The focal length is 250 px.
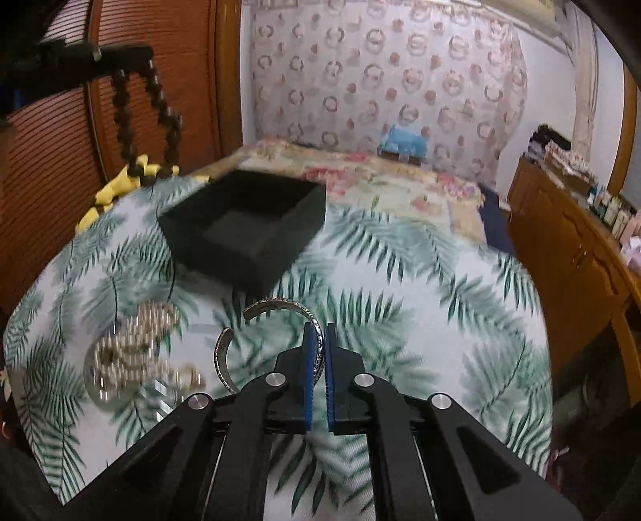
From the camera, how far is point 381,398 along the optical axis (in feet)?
0.222

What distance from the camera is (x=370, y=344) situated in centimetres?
17.8

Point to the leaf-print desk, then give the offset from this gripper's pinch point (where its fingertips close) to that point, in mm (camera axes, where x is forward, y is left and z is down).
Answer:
(440,289), offset (88, -116, -19)

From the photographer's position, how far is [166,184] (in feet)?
1.283

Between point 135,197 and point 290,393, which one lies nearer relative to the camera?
point 290,393

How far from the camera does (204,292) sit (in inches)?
8.27

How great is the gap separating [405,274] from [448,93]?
1929mm

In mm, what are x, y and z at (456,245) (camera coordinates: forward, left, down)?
(267, -167, -31)

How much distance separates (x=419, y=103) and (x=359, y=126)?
1.783ft

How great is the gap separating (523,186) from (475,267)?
185.5 centimetres

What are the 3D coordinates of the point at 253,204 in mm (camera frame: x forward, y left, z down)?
(293, 81, -82)

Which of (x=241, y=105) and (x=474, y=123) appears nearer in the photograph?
(x=474, y=123)

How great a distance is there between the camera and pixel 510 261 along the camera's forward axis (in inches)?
9.84

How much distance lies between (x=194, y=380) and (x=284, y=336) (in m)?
0.077

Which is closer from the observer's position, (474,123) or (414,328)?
(414,328)

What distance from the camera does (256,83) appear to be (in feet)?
5.615

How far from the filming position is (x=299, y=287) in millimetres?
218

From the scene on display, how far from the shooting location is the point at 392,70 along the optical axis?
135.2 cm
